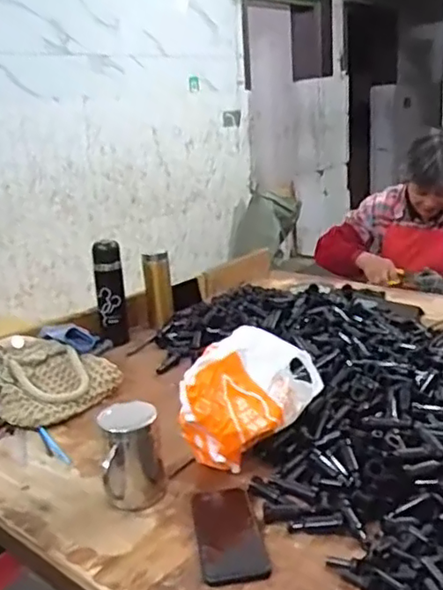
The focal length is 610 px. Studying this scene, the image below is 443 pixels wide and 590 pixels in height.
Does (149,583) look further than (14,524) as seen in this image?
No

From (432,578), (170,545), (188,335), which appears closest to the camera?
(432,578)

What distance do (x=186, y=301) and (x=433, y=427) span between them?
0.827 meters

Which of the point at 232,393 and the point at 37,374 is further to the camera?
the point at 37,374

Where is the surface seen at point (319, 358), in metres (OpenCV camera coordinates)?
(0.168, 0.109, 1.057)

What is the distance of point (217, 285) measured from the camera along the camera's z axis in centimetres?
162.0

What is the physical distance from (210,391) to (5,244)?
206.8 centimetres

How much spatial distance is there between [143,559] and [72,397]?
0.398 meters

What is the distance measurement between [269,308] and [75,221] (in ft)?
5.987

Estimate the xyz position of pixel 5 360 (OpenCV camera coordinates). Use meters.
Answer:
(-0.377, 0.115, 1.060)

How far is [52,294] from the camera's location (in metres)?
2.857

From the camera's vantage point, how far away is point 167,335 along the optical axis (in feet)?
4.271

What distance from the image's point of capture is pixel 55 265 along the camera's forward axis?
9.282ft

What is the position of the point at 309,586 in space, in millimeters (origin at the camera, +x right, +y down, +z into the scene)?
(93, 309, 656)

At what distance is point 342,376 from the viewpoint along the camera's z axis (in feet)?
3.204

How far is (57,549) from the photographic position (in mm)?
725

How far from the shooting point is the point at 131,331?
1.389 m

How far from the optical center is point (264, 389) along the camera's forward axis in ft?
2.766

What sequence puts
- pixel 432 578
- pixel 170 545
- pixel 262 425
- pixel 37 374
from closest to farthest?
pixel 432 578 < pixel 170 545 < pixel 262 425 < pixel 37 374

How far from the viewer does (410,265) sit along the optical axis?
173.8cm

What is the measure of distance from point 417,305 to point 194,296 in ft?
1.760

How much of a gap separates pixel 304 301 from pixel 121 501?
61.7 centimetres

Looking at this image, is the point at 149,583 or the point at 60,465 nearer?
the point at 149,583
